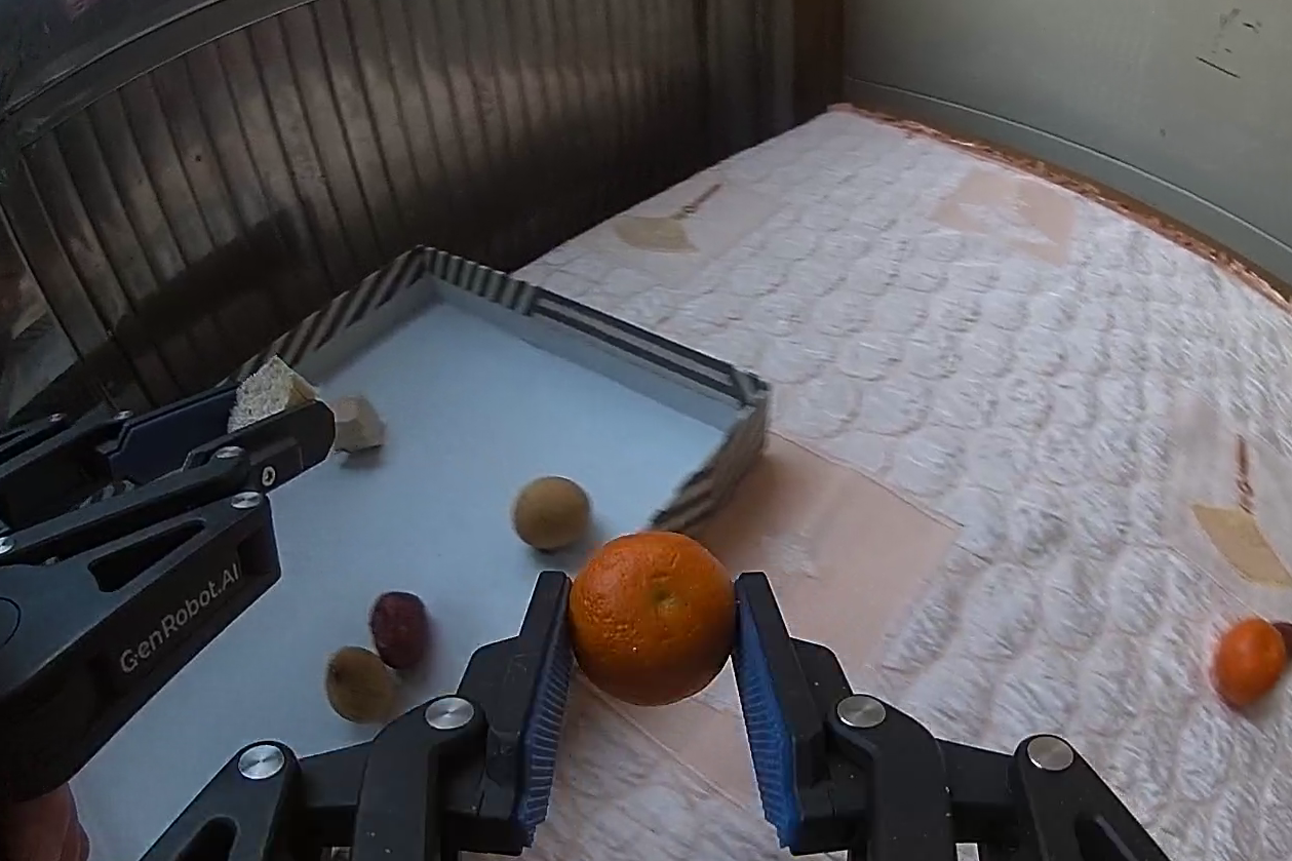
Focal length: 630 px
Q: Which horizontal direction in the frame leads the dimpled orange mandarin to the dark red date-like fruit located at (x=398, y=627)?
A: Left
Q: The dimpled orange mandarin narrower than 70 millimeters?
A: Yep
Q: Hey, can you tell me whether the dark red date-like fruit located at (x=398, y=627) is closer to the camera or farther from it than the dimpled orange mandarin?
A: Farther
